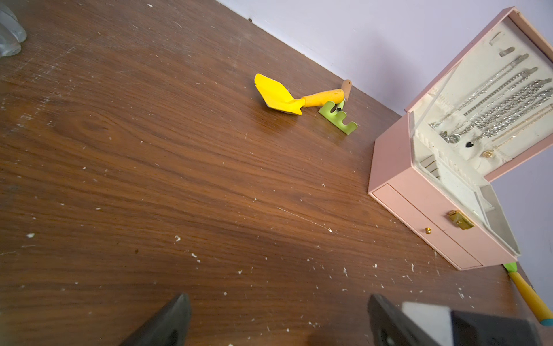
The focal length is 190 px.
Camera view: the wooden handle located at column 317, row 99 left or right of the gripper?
right
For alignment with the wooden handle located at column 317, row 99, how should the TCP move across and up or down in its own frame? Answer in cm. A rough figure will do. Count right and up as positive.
[8, 6]
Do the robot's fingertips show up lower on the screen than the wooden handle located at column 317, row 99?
yes
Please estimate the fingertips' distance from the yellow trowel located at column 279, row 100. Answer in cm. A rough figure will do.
28
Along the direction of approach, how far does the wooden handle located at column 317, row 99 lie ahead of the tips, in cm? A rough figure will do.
32
